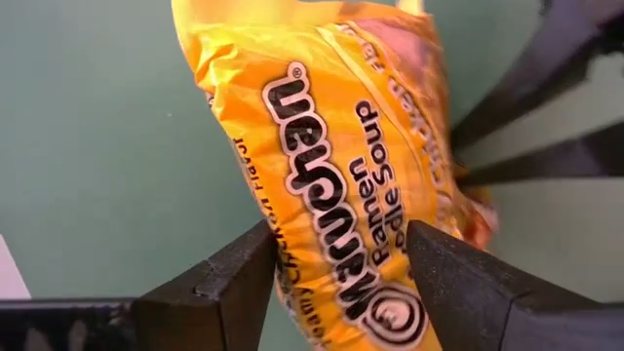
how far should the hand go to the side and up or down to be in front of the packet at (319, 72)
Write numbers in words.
left one centimetre and up five centimetres
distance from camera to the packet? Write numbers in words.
ten centimetres
